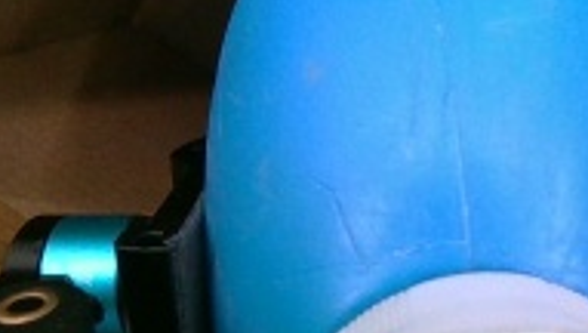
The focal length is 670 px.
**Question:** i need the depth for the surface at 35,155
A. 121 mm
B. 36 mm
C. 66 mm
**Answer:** A.

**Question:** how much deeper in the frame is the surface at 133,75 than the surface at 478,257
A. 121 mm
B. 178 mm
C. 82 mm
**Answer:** A.

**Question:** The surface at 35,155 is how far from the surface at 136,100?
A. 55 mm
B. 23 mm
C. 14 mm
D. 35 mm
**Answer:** A.

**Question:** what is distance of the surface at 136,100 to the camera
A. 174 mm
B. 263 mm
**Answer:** A.

